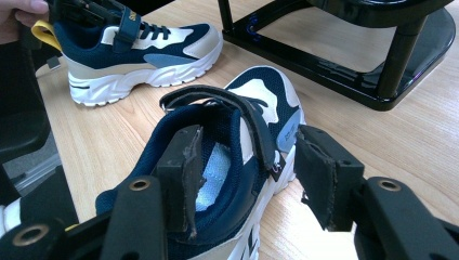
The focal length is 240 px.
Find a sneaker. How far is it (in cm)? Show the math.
Pixel: (129, 53)
Edge pixels: (68, 63), (211, 25)
Span in the image = √((211 - 68)² + (63 - 25)²) = 148 px
True span ≈ 18.9 cm
Distance = focal length × true span / span in the image = 240 × 18.9 / 148 = 30.6 cm
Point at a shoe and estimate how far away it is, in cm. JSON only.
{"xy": [249, 116], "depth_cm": 13.5}
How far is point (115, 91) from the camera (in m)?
0.320
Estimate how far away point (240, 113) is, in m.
0.137
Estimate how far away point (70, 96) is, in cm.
36.3
